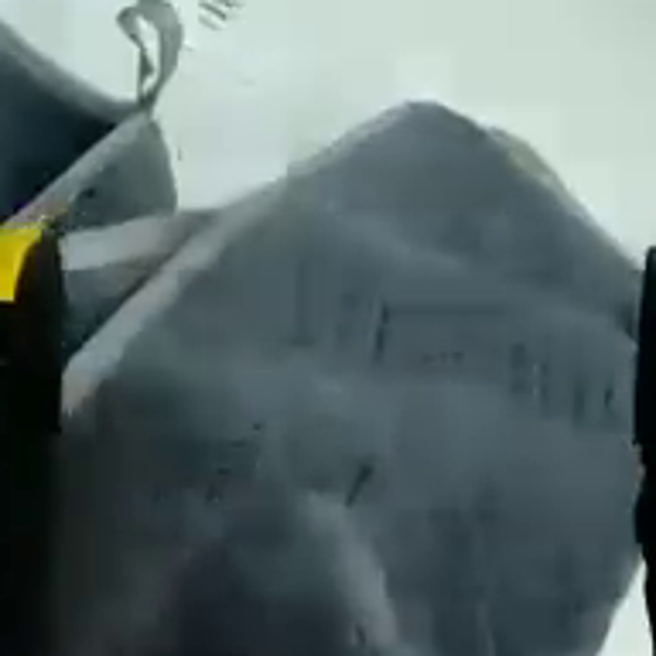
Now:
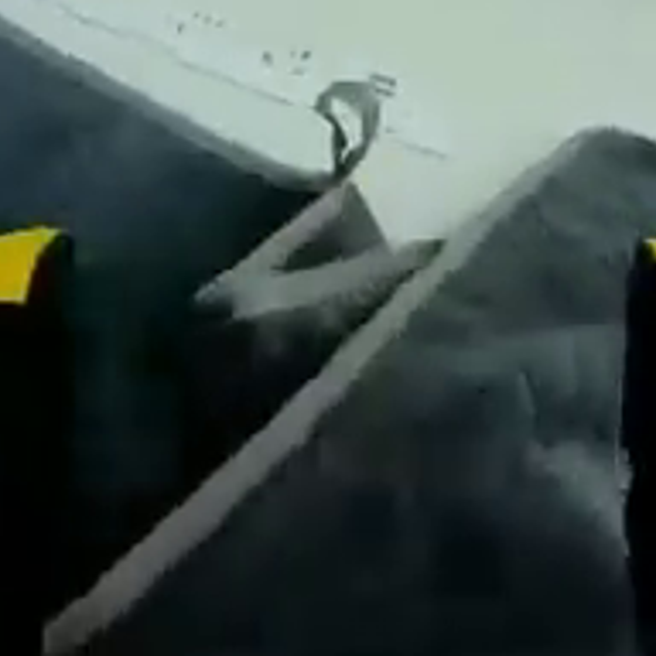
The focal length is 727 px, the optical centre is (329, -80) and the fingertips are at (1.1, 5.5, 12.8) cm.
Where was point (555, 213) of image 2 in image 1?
[362, 200]
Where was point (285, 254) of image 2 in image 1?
[76, 192]
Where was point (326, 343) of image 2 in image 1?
[99, 311]
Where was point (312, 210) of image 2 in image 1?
[107, 143]
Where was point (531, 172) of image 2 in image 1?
[342, 141]
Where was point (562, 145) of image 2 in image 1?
[379, 115]
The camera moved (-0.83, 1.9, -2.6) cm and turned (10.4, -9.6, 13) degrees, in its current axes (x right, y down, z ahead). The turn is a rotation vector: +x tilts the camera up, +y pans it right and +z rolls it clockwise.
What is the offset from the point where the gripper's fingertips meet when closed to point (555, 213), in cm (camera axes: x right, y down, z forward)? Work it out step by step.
Same point in image 1: (362, 200)
Lens distortion: too large to triangulate
Depth ≈ 22.2 cm
Right of the camera ≈ 7.6 cm
Down from the camera ≈ 9.9 cm
Offset = (right, down, depth) − fingertips = (7.6, 9.9, 22.2) − (1.1, 5.5, 12.8) = (6.5, 4.4, 9.4) cm
Between the fingers? no
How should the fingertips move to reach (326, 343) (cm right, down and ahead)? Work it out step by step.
Same point in image 1: (99, 311)
Lens distortion: too large to triangulate
Depth ≈ 14.5 cm
Right of the camera ≈ -0.1 cm
Down from the camera ≈ 9.6 cm
Offset = (right, down, depth) − fingertips = (-0.1, 9.6, 14.5) − (1.1, 5.5, 12.8) = (-1.2, 4.1, 1.7) cm
Between the fingers? no
